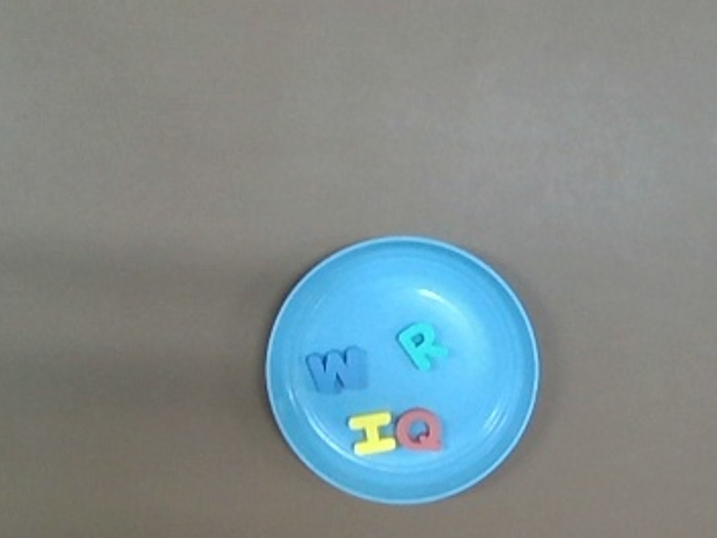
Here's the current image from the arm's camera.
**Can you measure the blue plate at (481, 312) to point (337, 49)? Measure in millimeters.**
218

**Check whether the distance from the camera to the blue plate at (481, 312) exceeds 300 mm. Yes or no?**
yes

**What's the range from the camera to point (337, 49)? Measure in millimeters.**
578

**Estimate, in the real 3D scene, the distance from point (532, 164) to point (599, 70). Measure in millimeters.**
83

